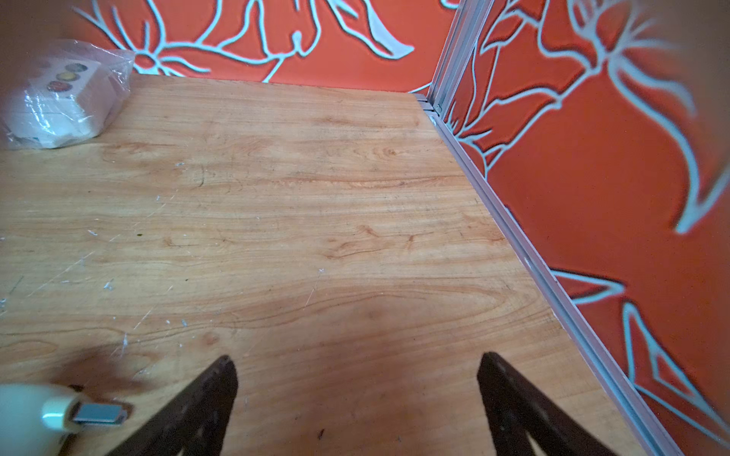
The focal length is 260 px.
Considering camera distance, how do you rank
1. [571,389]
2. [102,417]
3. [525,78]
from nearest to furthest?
[102,417] → [571,389] → [525,78]

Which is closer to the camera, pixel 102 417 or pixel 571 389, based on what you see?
pixel 102 417

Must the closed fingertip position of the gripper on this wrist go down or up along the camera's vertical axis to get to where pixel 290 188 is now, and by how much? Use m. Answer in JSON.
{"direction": "up", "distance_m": 0.082}

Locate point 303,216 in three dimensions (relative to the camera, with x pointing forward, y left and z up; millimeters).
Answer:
(236, 50, 5)

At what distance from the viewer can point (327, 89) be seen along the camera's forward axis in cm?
39.7

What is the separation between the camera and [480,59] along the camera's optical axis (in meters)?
0.400

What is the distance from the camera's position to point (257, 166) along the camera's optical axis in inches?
10.51

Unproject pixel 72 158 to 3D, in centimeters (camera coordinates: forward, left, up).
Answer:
(23.3, 26.1, 5.4)

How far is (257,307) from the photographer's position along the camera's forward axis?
0.587 ft

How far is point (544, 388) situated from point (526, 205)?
22.1 cm

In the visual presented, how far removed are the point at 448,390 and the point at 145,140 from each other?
0.347 m

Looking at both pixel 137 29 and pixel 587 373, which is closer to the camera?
pixel 587 373

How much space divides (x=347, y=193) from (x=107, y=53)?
300mm

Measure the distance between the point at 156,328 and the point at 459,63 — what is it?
516mm

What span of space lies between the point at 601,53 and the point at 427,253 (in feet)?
0.810

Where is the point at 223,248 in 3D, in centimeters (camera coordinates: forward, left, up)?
(20.3, 10.6, -1.9)

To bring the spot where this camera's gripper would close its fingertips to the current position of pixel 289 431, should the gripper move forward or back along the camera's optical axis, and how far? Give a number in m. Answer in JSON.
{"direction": "forward", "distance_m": 0.046}

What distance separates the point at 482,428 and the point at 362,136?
29.4cm

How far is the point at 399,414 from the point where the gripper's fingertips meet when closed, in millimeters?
86

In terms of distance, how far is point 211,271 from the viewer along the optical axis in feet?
0.622

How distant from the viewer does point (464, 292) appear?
0.706 ft

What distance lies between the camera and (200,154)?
26.4 cm

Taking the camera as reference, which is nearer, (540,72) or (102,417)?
(102,417)

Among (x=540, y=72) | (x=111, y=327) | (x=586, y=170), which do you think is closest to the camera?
(x=111, y=327)

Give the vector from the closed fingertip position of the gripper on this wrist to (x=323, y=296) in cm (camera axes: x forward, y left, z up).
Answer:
(9.7, 2.6, -0.2)

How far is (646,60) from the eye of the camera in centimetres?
21.5

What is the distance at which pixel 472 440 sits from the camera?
6.00 inches
